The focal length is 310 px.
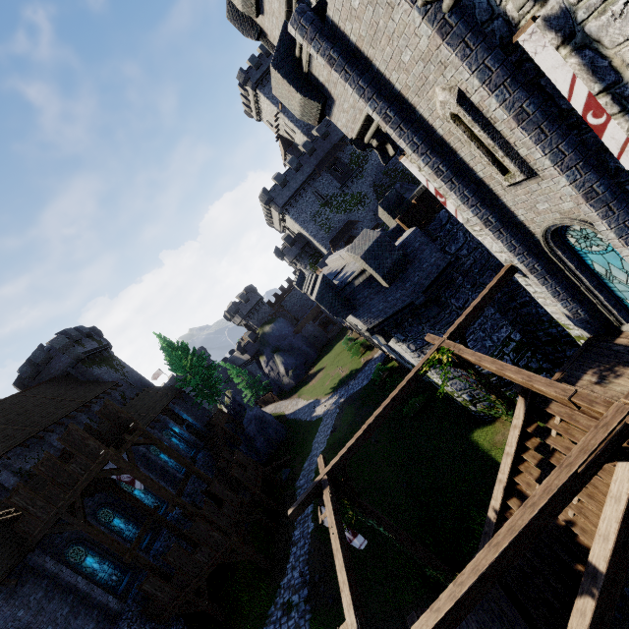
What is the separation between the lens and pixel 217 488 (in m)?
19.3

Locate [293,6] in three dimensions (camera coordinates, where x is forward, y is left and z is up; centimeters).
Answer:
(1262, 85, 1237)

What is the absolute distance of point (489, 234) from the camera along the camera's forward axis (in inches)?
352

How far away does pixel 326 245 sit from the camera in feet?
155

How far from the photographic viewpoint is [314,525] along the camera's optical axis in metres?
18.2

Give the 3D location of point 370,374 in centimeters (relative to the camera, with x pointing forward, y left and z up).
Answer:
(3300, -583, -634)

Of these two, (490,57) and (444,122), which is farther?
(444,122)

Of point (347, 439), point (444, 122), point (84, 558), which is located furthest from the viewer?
point (347, 439)

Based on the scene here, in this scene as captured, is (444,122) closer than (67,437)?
Yes

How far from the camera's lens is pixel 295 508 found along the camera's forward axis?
35.1ft

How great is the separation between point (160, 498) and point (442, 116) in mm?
30150

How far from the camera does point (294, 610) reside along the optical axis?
1441 centimetres

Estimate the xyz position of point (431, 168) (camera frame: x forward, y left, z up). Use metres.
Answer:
(8.44, -3.15, 3.92)

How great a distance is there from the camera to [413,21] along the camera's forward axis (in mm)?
5418

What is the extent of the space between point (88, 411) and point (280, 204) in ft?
112

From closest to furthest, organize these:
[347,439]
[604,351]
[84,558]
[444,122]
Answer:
[444,122], [604,351], [84,558], [347,439]

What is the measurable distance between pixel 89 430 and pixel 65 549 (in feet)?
21.0

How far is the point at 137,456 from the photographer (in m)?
26.7

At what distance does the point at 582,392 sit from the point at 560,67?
17.5 ft

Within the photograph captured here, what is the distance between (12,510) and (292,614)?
16093mm

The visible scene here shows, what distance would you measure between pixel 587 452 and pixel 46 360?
45747mm

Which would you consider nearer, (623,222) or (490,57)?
(490,57)

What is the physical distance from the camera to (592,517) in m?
7.32
